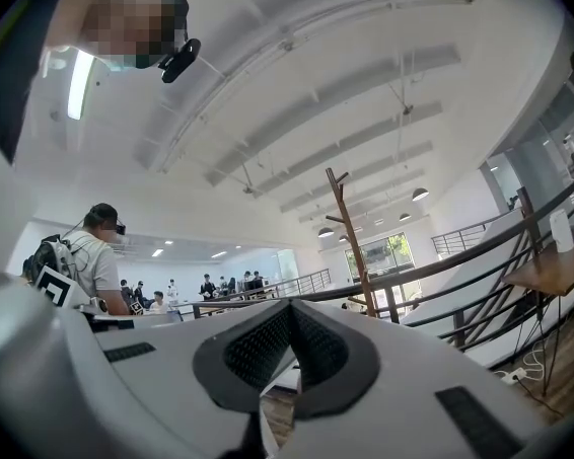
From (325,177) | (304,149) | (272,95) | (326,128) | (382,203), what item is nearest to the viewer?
(272,95)

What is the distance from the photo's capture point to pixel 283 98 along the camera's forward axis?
1.833 metres

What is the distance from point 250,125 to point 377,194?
4636mm

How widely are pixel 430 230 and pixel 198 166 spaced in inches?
286.19

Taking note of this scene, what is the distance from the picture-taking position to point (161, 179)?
2.610m

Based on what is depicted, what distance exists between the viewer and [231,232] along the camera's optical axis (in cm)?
388.4

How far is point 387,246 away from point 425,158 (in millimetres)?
3435

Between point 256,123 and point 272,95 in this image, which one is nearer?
point 272,95

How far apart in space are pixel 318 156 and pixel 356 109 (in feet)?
4.370

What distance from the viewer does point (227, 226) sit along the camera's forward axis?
12.531 feet

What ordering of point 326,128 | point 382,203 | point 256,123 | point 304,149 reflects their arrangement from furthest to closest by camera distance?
point 382,203 → point 304,149 → point 326,128 → point 256,123

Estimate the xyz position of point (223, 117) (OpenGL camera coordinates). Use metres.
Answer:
(-0.941, 1.659, -1.888)

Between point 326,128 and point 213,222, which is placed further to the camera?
point 213,222

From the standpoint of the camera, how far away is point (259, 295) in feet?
13.300

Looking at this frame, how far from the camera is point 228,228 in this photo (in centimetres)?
382.3

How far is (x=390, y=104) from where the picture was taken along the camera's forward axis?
6.752 feet

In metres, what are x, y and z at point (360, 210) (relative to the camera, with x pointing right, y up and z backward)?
(2.849, 0.748, -5.609)

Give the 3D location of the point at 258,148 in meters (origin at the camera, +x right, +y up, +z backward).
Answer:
(-0.523, 1.457, -2.561)

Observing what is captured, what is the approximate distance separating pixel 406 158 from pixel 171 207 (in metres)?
5.935

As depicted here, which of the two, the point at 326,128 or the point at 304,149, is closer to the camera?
the point at 326,128

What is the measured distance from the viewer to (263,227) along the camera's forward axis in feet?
15.286

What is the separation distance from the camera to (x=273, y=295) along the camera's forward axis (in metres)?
4.399

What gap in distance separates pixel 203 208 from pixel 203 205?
2.93 inches
